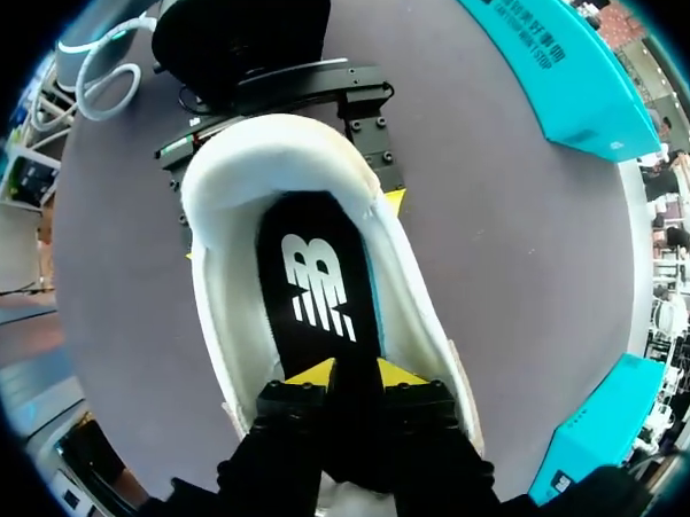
real distance pixel x=489, y=180 to pixel x=332, y=314 - 174 millimetres.
foreground pick, the black insole @ x=317, y=288 vs pixel x=527, y=138 - The black insole @ x=317, y=288.
closer one (pixel x=489, y=180, pixel x=271, y=326) - Pixel x=271, y=326.
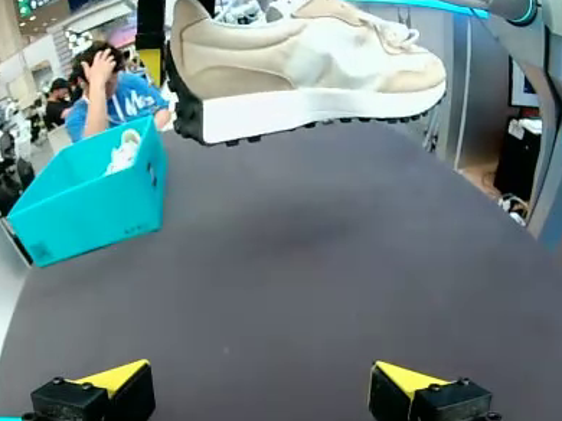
real distance pixel x=71, y=26 to the shoe @ x=297, y=55 - 7771 millimetres.
foreground pick, the shoe @ x=297, y=55 vs pixel x=64, y=387 - Pixel x=64, y=387.
closer one (pixel x=154, y=281, pixel x=222, y=72) - Pixel x=222, y=72.
